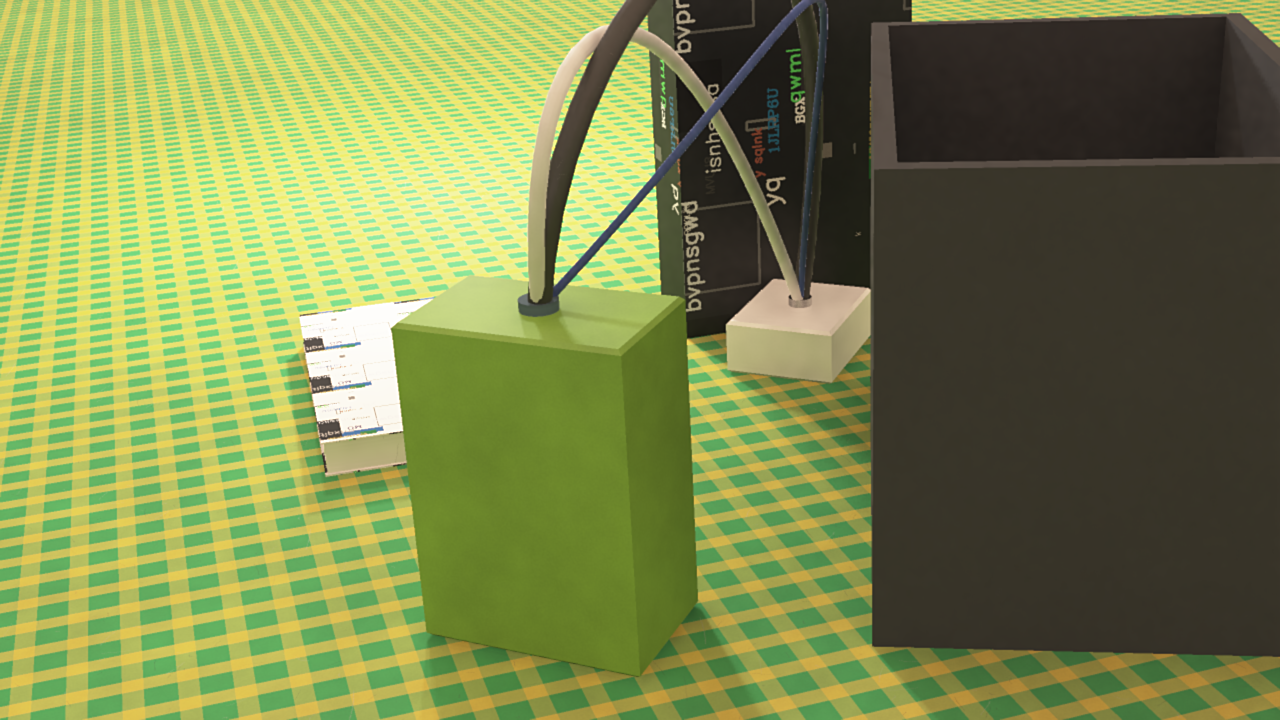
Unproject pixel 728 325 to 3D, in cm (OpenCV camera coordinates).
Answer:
(5.5, -2.1, 101.2)

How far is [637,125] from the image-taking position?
1.62 metres

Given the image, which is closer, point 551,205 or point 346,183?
point 551,205

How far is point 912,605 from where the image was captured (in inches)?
28.18

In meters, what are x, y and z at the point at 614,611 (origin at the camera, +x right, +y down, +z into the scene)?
(-0.011, 0.109, 0.703)

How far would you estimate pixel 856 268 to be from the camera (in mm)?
1099

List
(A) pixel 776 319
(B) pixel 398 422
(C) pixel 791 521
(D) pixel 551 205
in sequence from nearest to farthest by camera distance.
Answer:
(D) pixel 551 205, (C) pixel 791 521, (B) pixel 398 422, (A) pixel 776 319

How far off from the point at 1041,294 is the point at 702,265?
430 millimetres

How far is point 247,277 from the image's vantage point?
4.089 feet

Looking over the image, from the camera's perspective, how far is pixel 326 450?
91.2 cm

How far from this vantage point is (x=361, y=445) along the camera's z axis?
3.006ft

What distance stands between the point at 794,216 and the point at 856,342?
9.7cm

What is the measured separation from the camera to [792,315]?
101.6cm

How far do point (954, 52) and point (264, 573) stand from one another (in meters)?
0.47

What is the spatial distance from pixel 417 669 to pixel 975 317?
0.953ft

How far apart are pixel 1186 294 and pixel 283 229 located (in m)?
0.88

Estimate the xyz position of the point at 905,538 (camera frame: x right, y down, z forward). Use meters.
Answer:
(0.115, 0.077, 0.704)

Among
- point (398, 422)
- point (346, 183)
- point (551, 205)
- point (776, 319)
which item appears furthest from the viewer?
point (346, 183)

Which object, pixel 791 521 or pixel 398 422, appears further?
pixel 398 422

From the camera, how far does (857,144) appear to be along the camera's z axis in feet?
3.50

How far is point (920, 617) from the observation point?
0.72 meters

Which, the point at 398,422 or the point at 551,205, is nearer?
the point at 551,205

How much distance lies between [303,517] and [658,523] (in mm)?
248
